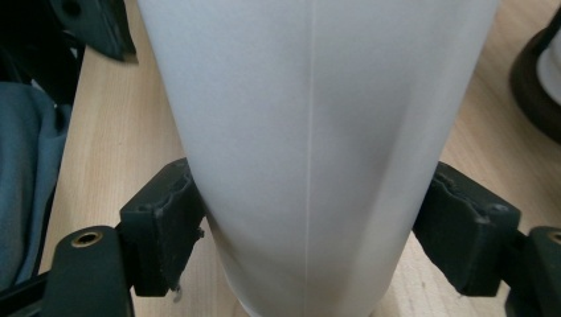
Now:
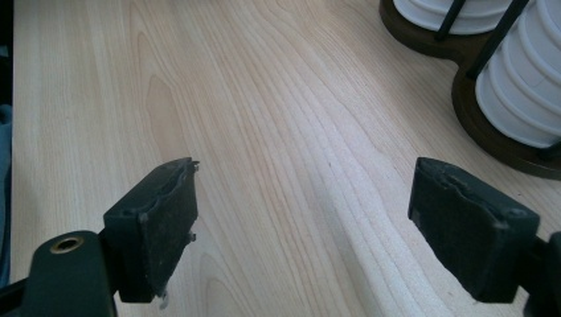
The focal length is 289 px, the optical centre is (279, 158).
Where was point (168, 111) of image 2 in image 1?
hidden
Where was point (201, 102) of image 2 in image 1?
hidden
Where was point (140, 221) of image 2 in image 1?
on the gripper
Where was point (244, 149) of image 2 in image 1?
hidden
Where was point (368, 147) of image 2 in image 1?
hidden
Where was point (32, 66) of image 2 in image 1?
[97, 77]
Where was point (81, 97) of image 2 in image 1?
[138, 121]
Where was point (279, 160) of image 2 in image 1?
hidden
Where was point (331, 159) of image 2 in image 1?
[426, 277]
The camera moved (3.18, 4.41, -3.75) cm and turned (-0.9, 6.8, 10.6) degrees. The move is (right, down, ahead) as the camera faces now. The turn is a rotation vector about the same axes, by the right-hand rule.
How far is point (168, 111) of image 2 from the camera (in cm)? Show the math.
Match in image 1: hidden, so can't triangulate
Estimated depth ≈ 22.5 cm
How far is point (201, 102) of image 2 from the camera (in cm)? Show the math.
Match in image 1: hidden, so can't triangulate
Estimated depth ≈ 22.4 cm
